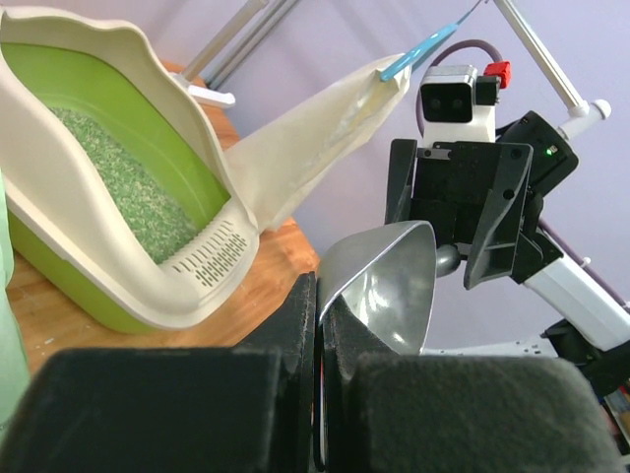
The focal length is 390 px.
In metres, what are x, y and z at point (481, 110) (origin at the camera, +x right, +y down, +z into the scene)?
(0.131, -0.105, 0.311)

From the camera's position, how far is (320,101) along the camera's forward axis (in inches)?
19.64

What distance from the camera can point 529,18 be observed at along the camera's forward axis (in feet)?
2.29

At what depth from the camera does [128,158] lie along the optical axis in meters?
0.56

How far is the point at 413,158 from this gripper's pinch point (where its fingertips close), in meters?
0.21

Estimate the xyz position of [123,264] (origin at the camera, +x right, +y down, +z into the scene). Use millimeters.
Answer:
(-178, 22, 344)

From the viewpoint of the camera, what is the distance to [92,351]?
0.112 feet

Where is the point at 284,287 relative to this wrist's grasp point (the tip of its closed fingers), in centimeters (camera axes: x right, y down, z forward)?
(-6.6, 6.8, 55.9)

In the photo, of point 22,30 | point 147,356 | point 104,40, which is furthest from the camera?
point 104,40

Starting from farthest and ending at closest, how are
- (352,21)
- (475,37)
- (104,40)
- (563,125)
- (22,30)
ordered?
(352,21), (475,37), (563,125), (104,40), (22,30)

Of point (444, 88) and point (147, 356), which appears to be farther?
point (444, 88)

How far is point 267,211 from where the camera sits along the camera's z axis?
1.842ft

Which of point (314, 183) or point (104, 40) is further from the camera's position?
point (314, 183)

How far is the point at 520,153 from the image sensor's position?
0.937 feet

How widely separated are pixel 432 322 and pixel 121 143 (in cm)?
72.1

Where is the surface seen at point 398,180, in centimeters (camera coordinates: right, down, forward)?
(6.3, -4.9, 31.5)

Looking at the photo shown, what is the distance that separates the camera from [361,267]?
12.4cm

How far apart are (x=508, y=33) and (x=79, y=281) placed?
2.626 feet

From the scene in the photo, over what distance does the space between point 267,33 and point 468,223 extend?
2.595ft

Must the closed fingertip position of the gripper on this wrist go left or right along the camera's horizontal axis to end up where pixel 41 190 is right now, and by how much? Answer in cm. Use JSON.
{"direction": "left", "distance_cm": 23.5}

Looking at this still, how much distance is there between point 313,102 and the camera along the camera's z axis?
507 millimetres

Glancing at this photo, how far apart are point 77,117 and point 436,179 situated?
496 millimetres

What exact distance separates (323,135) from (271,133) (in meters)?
0.08

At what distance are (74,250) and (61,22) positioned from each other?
25.6 cm

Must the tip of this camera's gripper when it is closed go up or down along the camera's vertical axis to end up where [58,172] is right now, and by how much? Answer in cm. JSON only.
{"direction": "up", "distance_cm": 7.4}

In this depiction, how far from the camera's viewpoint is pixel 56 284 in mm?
378

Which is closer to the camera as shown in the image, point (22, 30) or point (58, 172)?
point (58, 172)
